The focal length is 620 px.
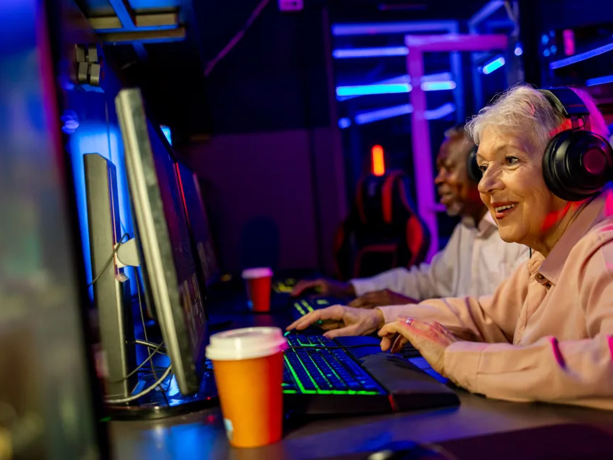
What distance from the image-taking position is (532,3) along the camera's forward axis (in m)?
3.39

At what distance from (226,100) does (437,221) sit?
64.7 inches

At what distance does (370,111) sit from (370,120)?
18 centimetres

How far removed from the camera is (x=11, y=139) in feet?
1.79

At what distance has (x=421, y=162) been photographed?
401cm

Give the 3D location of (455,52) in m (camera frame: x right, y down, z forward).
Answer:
(0.99, -1.18, 4.07)

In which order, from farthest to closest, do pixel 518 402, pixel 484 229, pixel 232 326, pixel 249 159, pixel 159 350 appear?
pixel 249 159 > pixel 484 229 > pixel 232 326 > pixel 159 350 > pixel 518 402

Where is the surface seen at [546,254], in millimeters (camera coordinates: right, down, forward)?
(445, 46, 1137)

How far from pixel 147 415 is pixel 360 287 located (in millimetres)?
1402

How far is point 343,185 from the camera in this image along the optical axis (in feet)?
12.1

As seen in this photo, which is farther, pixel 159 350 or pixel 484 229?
pixel 484 229

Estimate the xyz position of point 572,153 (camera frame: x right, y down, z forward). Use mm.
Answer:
(424, -122, 976)

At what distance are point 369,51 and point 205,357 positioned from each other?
470cm

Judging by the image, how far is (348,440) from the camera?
27.5 inches

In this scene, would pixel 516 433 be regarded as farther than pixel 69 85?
No

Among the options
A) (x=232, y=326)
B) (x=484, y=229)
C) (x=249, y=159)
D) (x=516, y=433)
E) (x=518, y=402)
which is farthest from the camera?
(x=249, y=159)

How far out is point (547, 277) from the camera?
103 cm

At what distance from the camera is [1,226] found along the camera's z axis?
1.75 feet

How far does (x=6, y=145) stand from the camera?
0.55 meters

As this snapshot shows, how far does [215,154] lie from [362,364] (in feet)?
8.92

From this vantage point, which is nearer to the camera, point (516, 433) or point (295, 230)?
point (516, 433)

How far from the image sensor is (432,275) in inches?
96.7

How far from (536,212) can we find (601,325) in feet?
0.96
